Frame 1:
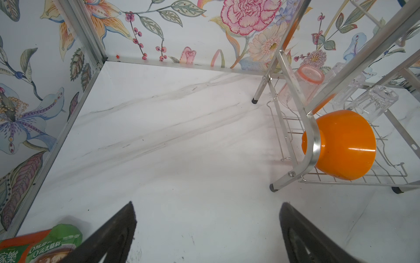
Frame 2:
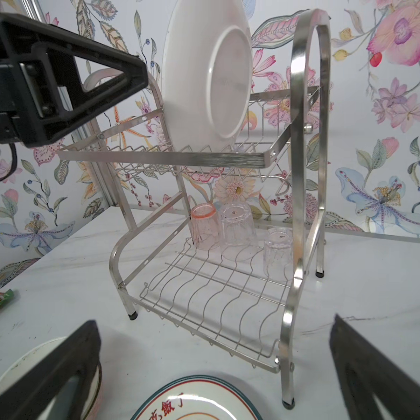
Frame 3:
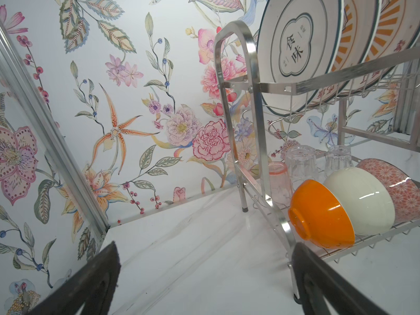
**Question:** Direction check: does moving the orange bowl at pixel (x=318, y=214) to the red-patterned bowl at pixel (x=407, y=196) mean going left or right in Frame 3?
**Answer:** right

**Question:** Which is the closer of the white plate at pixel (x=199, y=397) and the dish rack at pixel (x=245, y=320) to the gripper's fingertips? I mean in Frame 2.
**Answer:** white plate

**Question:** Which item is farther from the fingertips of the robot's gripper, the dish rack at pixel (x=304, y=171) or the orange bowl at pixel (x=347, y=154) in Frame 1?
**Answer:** orange bowl

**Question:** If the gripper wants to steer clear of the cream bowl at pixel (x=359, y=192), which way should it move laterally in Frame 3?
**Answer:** left

